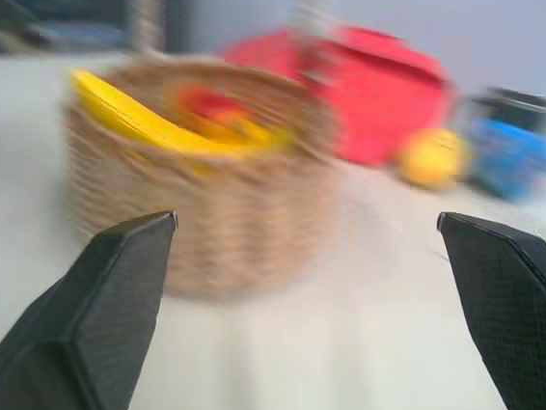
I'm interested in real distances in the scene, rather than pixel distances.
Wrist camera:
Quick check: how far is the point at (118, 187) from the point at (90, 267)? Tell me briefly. Around 15.5 centimeters, point to point.
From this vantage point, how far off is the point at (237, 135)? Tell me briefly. Somewhere near 27.9 centimeters.
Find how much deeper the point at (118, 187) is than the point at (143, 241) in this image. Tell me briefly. Around 13.0 centimeters deeper.
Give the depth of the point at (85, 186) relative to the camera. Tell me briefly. I'd say 22.9 centimeters.
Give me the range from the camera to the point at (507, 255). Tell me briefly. Estimated at 7.1 centimeters.
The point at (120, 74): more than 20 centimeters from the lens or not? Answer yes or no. Yes
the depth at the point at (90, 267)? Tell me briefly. Depth: 6.6 centimeters.
